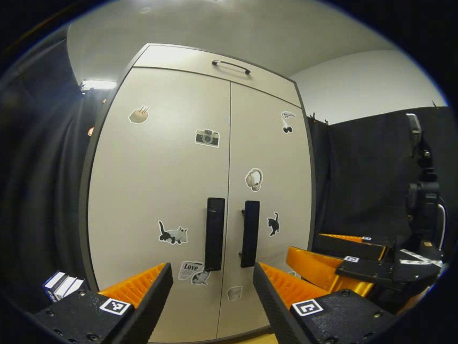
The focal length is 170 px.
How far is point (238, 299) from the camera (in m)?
0.308
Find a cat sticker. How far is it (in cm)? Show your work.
Position in the image: (172, 233)
Opposite edges: (159, 230), (187, 239)
Size in pixels = sqrt((187 - 159)^2 + (239 - 230)^2) = 29 px
Real size: about 5.0 cm
Distance = focal length * real size / size in pixels = 170 * 5.0 / 29 = 29.3 cm
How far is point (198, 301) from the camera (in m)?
0.279
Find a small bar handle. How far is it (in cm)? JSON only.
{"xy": [248, 71], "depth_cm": 36.9}
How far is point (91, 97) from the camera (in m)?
0.716
